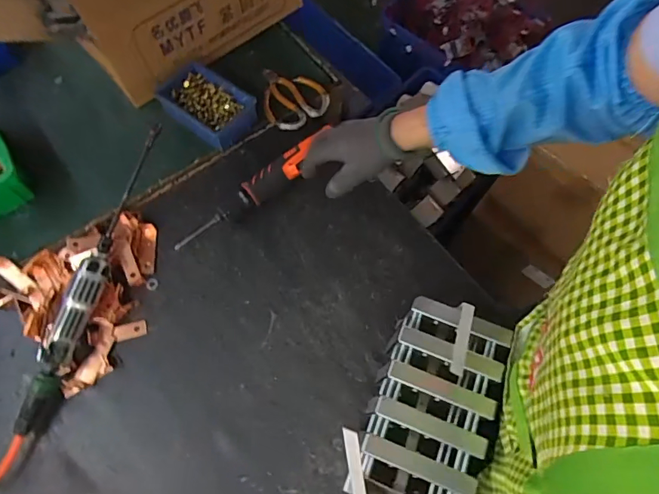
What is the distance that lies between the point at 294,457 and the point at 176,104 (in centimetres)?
55.0

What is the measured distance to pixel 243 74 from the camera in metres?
0.791

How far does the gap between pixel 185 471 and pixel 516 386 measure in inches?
16.10

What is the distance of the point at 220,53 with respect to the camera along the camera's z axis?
776mm

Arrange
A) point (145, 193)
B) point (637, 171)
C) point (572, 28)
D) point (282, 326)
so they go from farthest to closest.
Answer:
point (145, 193) > point (282, 326) > point (572, 28) > point (637, 171)

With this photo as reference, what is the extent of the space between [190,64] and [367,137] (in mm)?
392

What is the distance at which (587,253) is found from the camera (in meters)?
0.256

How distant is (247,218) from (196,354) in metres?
0.211

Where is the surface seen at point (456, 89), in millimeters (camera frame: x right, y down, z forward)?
(130, -161, 450)

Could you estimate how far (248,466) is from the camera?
55.4cm

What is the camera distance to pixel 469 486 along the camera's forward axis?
0.445 meters

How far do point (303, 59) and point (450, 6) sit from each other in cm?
97.2

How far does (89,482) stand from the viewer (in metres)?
0.545

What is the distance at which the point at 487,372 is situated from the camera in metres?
0.488

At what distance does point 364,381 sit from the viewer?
59.2cm

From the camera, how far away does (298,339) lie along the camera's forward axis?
616 millimetres

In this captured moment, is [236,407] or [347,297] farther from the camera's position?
[347,297]

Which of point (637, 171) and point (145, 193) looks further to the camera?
point (145, 193)

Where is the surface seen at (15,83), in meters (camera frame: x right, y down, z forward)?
(-0.547, -0.284, 0.762)

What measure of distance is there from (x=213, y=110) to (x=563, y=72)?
516 mm

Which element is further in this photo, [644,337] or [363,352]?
[363,352]

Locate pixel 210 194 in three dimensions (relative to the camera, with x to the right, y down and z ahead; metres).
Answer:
(-0.189, -0.083, 0.694)

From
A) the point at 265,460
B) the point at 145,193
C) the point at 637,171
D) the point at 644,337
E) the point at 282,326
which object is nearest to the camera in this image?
the point at 644,337
